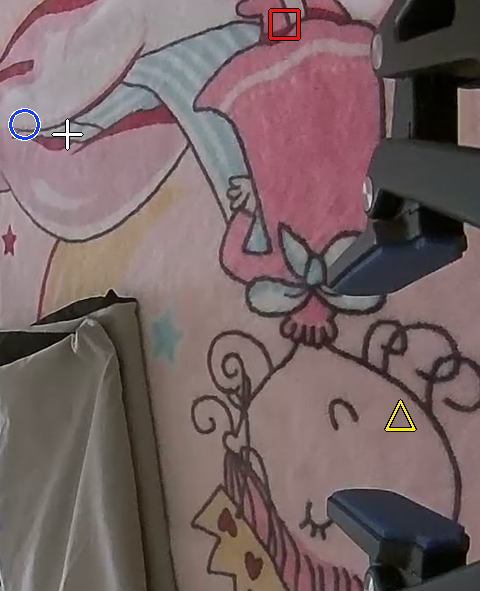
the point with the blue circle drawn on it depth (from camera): 0.516 m
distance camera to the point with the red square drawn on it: 0.308 m
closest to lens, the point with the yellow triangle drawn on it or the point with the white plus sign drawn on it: the point with the yellow triangle drawn on it
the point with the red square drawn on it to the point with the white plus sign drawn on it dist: 0.218 m
